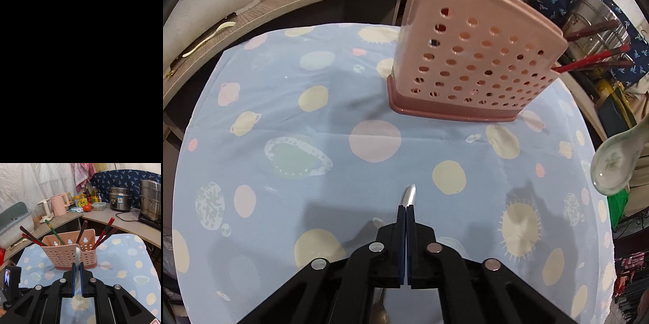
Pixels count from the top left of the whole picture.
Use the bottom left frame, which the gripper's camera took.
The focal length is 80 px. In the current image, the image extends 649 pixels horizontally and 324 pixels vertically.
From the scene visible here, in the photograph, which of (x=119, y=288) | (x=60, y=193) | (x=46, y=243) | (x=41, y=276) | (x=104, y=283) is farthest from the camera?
(x=60, y=193)

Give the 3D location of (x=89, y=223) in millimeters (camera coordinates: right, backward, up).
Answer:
(101, -875, 232)

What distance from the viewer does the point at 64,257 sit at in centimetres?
26.7

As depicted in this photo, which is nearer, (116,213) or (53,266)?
(53,266)

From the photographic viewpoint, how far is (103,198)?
43.00 inches

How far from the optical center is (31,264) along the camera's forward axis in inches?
14.58

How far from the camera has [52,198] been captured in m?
0.67

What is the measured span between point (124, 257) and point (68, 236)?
24.7 centimetres

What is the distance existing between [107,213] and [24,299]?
0.81 metres

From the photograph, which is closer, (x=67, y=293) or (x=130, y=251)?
(x=67, y=293)

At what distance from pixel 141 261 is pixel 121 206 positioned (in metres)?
0.61

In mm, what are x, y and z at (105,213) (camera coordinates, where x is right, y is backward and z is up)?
(248, -714, 303)

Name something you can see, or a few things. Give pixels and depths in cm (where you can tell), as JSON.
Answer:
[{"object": "steel steamer pot", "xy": [153, 203]}, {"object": "rice cooker", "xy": [120, 198], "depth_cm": 59.6}, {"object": "pink kettle", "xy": [59, 206], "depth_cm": 72.6}, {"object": "holder", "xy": [69, 254], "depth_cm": 25.3}, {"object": "dish-rack tub", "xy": [12, 231], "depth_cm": 44.2}, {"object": "white ceramic spoon", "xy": [77, 257], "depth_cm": 10.9}]

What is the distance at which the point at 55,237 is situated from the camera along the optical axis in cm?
28.7

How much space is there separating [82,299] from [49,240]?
0.25 metres

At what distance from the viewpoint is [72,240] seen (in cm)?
29.5

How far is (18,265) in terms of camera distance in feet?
1.23

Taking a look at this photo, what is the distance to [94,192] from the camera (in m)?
0.83
